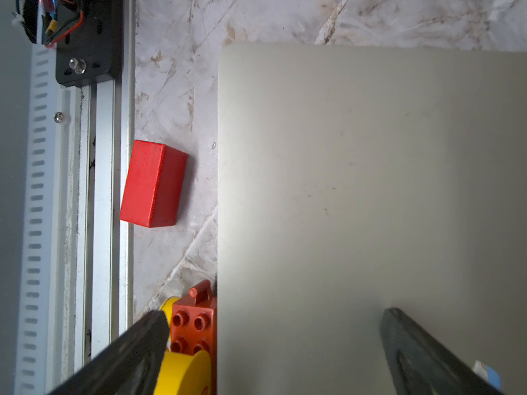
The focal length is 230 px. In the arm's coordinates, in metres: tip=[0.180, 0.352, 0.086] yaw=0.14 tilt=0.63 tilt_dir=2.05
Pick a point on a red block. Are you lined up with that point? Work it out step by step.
Red block: pixel (154, 184)
Where the gripper would land if lowered straight down: (299, 279)
Error right in the picture ≈ -0.102 m
Error up in the picture ≈ 0.063 m
Picture right, in the arm's axes = (cos(yaw), sin(yaw)) = (cos(0.14), sin(0.14)) = (0.990, 0.140)
Picture up, in the arm's axes = (-sin(yaw), cos(yaw)) = (-0.140, 0.990)
Move = error right × picture right + error up × picture up = -0.102 × (0.990, 0.140) + 0.063 × (-0.140, 0.990) = (-0.110, 0.048) m
Target = tip + move = (0.180, 0.352) + (-0.110, 0.048) = (0.070, 0.400) m
Length of the move = √((-0.110)² + 0.048²) = 0.120 m
Lined up (within 0.02 m)? 0.120 ≥ 0.02, so no
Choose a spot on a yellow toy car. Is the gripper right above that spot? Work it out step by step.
Yellow toy car: pixel (190, 340)
Where the gripper would land if lowered straight down: (299, 279)
Error right in the picture ≈ -0.069 m
Error up in the picture ≈ -0.035 m
Picture right, in the arm's axes = (cos(yaw), sin(yaw)) = (cos(0.14), sin(0.14)) = (0.990, 0.140)
Picture up, in the arm's axes = (-sin(yaw), cos(yaw)) = (-0.140, 0.990)
Move = error right × picture right + error up × picture up = -0.069 × (0.990, 0.140) + (-0.035) × (-0.140, 0.990) = (-0.063, -0.044) m
Target = tip + move = (0.180, 0.352) + (-0.063, -0.044) = (0.117, 0.308) m
Length of the move = √((-0.063)² + (-0.044)²) = 0.077 m
Lined up (within 0.02 m)? 0.077 ≥ 0.02, so no
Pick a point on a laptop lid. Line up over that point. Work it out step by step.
Laptop lid: pixel (394, 182)
Where the gripper would land if lowered straight down: (299, 279)
Error right in the picture ≈ 0.051 m
Error up in the picture ≈ 0.055 m
Picture right, in the arm's axes = (cos(yaw), sin(yaw)) = (cos(0.14), sin(0.14)) = (0.990, 0.140)
Picture up, in the arm's axes = (-sin(yaw), cos(yaw)) = (-0.140, 0.990)
Move = error right × picture right + error up × picture up = 0.051 × (0.990, 0.140) + 0.055 × (-0.140, 0.990) = (0.043, 0.062) m
Target = tip + move = (0.180, 0.352) + (0.043, 0.062) = (0.223, 0.414) m
Length of the move = √(0.043² + 0.062²) = 0.075 m
Lined up before the move (within 0.02 m)? 0.075 ≥ 0.02, so no
